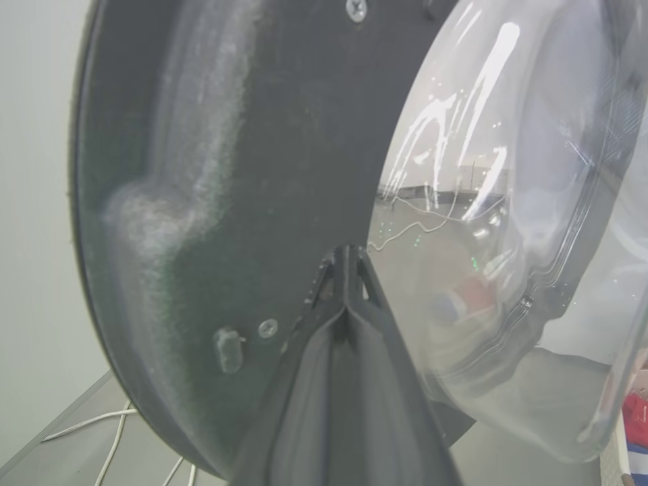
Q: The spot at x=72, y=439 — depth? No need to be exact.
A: 77 centimetres
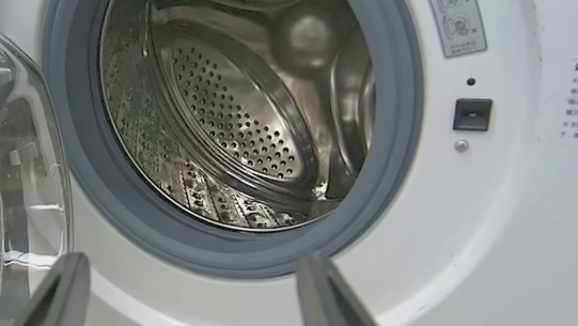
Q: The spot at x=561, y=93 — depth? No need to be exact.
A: 37 centimetres
